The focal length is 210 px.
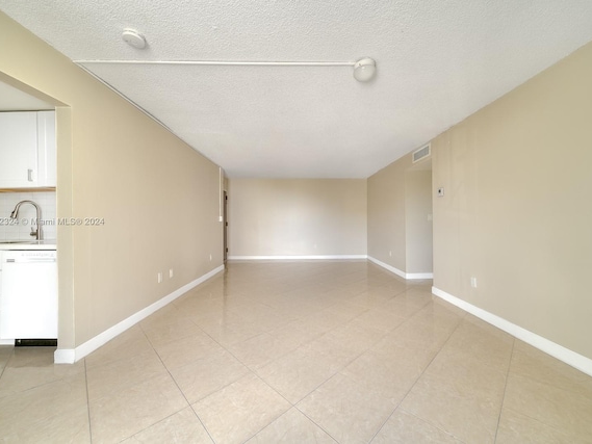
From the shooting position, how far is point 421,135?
3.13 metres

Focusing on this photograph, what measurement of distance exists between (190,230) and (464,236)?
4.10 metres

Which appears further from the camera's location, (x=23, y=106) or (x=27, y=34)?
(x=23, y=106)

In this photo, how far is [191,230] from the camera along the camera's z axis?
3739 millimetres

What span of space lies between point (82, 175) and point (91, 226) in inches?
17.4

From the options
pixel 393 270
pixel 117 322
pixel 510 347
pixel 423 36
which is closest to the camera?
pixel 423 36

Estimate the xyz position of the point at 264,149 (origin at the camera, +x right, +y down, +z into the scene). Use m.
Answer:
(-0.53, -1.29, 3.78)

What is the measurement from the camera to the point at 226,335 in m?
2.16

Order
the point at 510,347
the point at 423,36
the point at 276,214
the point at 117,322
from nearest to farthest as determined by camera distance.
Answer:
the point at 423,36
the point at 510,347
the point at 117,322
the point at 276,214

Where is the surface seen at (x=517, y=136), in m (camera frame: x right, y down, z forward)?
(2.18, -0.84, 1.99)

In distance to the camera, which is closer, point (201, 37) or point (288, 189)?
point (201, 37)

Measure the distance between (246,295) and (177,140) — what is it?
2575mm

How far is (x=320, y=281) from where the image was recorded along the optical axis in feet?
13.6

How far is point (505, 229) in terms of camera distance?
6.99 ft

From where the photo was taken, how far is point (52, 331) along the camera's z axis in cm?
196

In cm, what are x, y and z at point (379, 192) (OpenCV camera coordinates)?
(222, -77, 549)

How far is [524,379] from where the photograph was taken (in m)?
1.46

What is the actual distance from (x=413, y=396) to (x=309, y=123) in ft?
9.41

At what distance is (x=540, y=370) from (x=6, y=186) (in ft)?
15.8

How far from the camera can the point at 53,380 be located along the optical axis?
1599 mm

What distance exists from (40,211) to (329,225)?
5.61 meters

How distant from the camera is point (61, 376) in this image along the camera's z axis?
1633mm

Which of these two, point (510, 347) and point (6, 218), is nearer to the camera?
point (510, 347)
